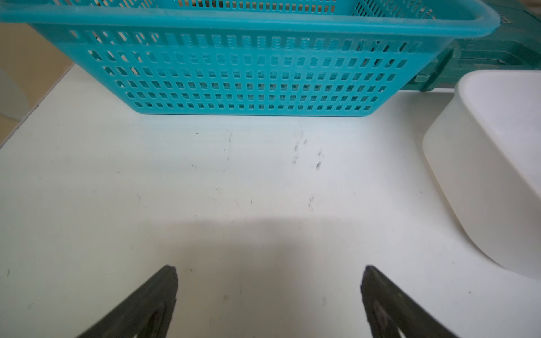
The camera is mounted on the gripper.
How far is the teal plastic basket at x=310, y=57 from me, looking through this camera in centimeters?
14.9 centimetres
